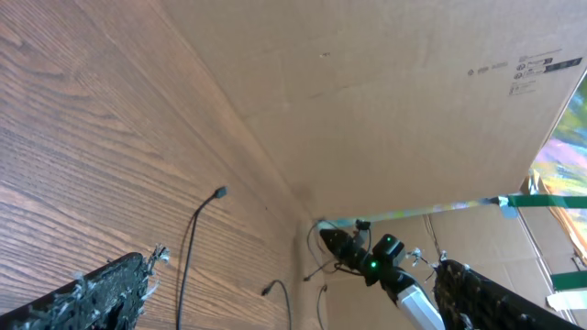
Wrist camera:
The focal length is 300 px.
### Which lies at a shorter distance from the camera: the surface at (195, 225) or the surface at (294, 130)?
surface at (195, 225)

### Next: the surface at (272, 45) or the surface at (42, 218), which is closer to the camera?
surface at (42, 218)

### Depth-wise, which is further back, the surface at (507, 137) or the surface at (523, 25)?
surface at (507, 137)

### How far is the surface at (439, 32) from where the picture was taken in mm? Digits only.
555

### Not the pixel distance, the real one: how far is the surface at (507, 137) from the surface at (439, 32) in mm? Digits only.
449

